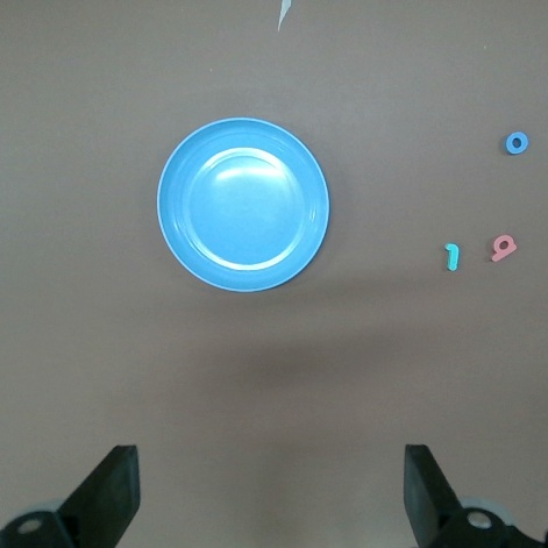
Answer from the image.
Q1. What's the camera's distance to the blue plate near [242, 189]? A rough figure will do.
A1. The blue plate near [242, 189] sits about 53 cm away.

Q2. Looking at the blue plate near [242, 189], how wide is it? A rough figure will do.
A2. Around 20 cm, I'd say.

